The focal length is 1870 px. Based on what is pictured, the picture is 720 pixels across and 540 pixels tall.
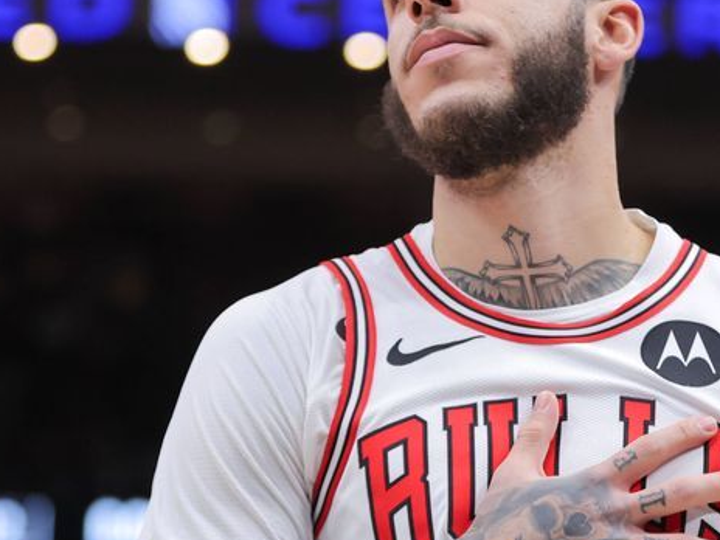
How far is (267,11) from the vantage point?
14972mm

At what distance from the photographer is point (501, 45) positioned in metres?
2.53

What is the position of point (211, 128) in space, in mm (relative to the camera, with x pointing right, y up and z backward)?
(-1330, 1280, -17216)

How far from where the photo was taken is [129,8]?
1515 centimetres

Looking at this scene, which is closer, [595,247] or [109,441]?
[595,247]

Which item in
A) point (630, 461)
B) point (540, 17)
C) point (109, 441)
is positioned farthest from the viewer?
point (109, 441)

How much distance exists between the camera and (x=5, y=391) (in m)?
16.6

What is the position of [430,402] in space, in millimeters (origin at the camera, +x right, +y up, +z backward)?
(88, -167, -2344)

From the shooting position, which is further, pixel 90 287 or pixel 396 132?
pixel 90 287

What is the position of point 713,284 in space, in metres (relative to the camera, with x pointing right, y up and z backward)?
(0.48, -0.02, -2.52)

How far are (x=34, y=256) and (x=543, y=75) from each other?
1506 cm

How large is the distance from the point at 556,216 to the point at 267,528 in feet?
2.02

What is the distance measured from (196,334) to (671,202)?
442 centimetres

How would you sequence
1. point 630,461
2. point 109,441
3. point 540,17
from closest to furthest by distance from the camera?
1. point 630,461
2. point 540,17
3. point 109,441

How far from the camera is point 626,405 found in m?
2.33

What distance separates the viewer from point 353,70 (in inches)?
632

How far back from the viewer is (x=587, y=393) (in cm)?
235

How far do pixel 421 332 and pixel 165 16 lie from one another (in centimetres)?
1302

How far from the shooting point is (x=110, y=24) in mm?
15149

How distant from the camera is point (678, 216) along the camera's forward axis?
16.8 meters

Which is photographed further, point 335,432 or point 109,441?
point 109,441

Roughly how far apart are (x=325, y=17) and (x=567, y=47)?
12400 mm

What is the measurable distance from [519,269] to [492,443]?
31 cm
